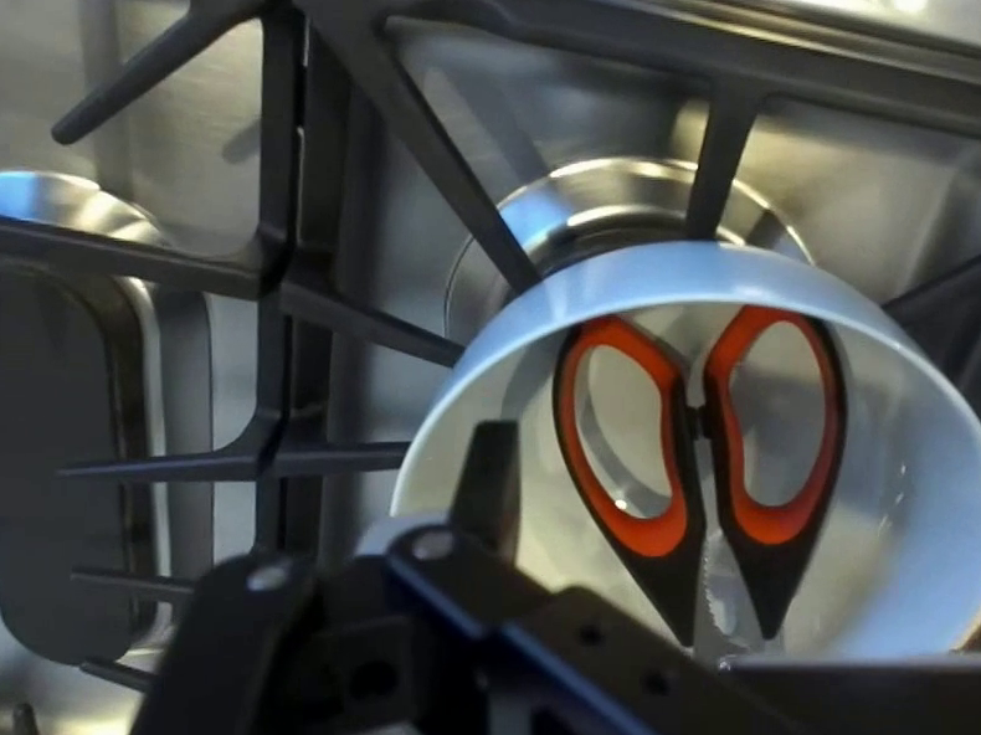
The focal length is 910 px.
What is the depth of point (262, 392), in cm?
35.0
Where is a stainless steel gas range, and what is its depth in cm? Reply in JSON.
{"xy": [203, 140], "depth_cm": 35.8}
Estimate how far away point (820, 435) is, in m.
0.30
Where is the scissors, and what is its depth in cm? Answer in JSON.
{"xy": [771, 532], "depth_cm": 29.5}
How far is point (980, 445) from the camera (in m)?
0.24
